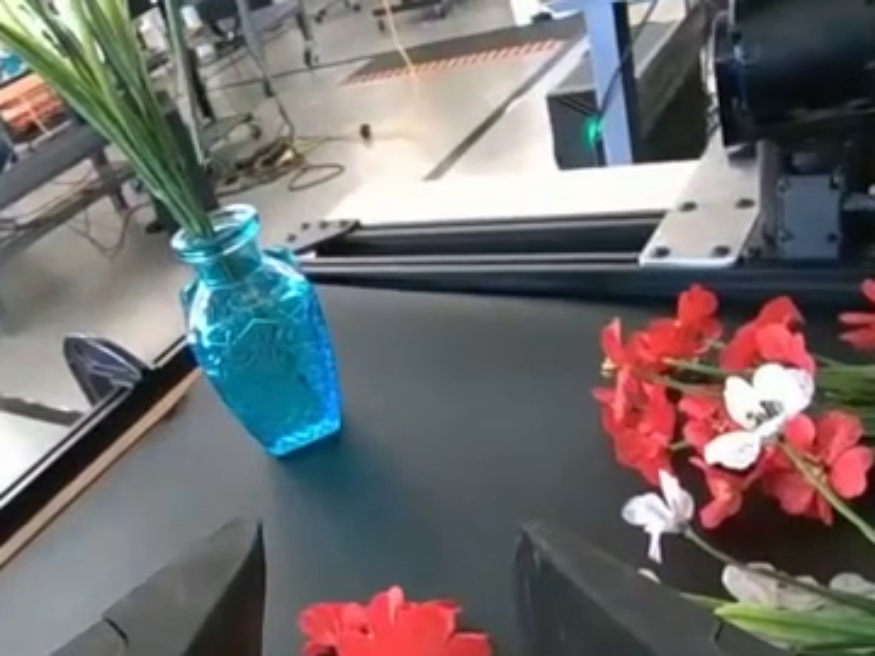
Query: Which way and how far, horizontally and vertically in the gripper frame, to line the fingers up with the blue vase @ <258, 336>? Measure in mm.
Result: left by 44 millimetres / down by 36 millimetres
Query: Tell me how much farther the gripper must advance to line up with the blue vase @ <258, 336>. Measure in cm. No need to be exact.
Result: 28 centimetres
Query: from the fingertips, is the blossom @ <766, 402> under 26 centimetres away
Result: yes
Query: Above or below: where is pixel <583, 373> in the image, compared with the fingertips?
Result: above
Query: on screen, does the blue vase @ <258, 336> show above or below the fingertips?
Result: above
